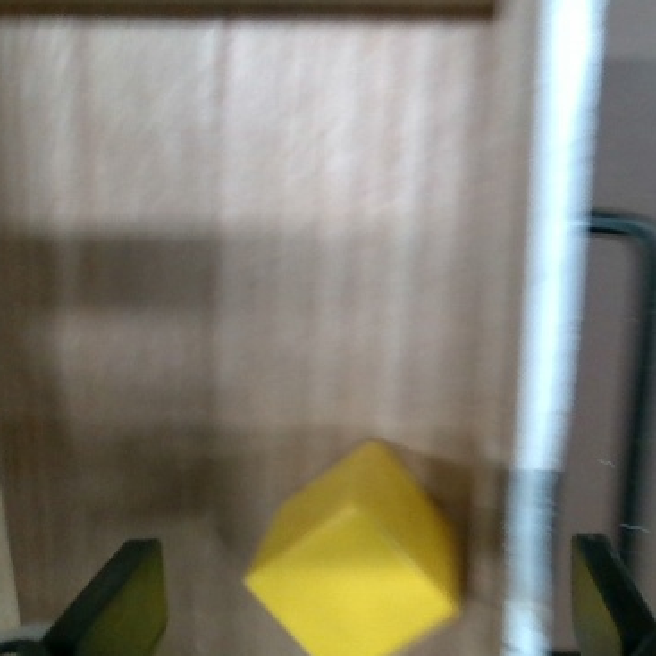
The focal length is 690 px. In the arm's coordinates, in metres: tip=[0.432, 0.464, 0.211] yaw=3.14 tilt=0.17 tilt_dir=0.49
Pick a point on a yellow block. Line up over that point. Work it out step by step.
Yellow block: at (356, 569)
Where the gripper would land: (421, 406)
Error right in the image ≈ -0.013 m
Error up in the image ≈ -0.036 m
Image right, in the arm's axes = (cos(yaw), sin(yaw)) = (cos(3.14), sin(3.14)) = (-1.000, 0.002)
Image up, in the arm's axes = (-sin(yaw), cos(yaw)) = (-0.002, -1.000)
Move = error right × image right + error up × image up = -0.013 × (-1.000, 0.002) + (-0.036) × (-0.002, -1.000) = (0.013, 0.036) m
Goal = tip + move = (0.432, 0.464) + (0.013, 0.036) = (0.445, 0.500) m
Distance to move = √(0.013² + 0.036²) = 0.038 m
Lined up to begin with (within 0.02 m)? 0.038 ≥ 0.02, so no
